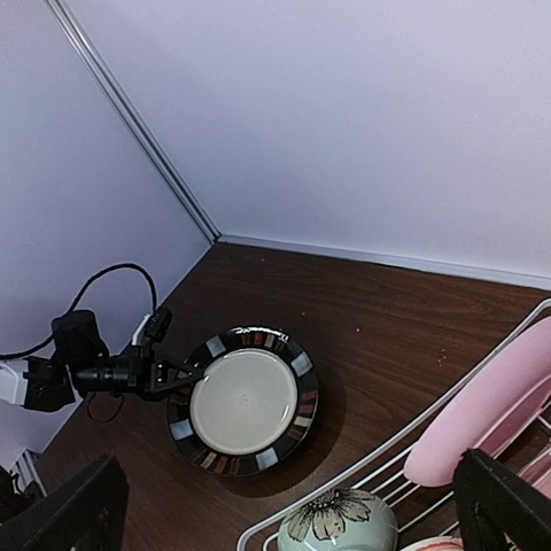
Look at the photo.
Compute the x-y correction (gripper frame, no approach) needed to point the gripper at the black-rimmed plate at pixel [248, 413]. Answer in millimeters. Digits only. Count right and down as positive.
[-54, 294]
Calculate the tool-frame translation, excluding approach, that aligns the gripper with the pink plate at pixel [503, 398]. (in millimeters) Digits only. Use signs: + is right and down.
[149, 86]
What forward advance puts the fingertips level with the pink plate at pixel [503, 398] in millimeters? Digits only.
116
